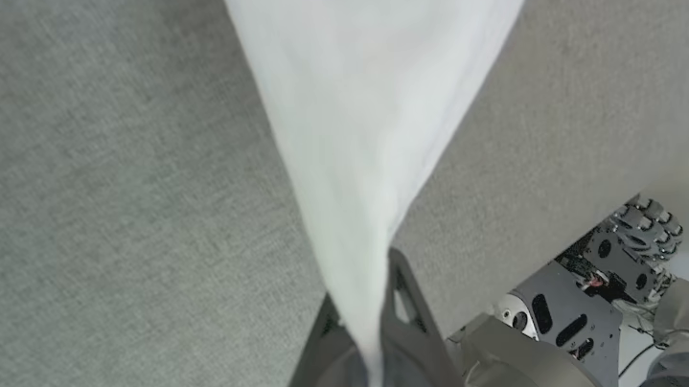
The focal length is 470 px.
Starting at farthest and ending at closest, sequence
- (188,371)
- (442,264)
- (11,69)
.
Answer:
(442,264), (188,371), (11,69)

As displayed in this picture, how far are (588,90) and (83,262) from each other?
0.20m

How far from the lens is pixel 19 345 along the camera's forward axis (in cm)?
14.1

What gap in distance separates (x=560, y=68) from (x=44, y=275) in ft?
0.64

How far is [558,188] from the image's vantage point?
0.672 feet

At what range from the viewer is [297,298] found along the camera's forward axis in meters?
0.17

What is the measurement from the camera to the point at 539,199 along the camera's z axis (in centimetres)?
20.2

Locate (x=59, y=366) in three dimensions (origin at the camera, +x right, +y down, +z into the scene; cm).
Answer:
(-8.6, 5.3, 14.6)

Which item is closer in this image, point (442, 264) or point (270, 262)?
point (270, 262)

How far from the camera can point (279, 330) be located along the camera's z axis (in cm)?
16.9

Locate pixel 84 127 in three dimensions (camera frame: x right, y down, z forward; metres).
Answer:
(-0.072, -0.018, 0.133)

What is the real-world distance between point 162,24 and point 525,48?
5.12 inches

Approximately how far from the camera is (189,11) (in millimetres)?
136

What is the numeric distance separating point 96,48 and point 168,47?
0.73 inches

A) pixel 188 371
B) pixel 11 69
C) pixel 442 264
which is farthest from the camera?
pixel 442 264

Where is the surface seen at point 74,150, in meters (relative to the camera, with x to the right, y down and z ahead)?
(-0.075, -0.012, 0.134)

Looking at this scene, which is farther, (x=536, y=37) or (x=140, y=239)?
(x=536, y=37)

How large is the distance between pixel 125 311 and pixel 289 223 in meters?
0.06

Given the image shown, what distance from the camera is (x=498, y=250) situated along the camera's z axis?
200mm

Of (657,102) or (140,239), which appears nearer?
(140,239)

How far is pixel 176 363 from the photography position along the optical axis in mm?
158

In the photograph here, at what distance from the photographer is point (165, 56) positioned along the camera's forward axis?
136 mm

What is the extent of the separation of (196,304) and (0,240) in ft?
0.19
